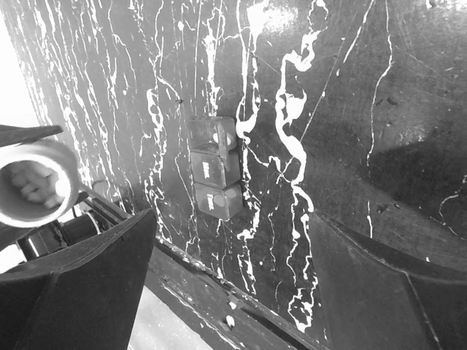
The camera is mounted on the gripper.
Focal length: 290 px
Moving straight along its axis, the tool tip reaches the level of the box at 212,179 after 2.8 in.
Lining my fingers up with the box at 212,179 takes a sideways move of 0.6 in to the left.
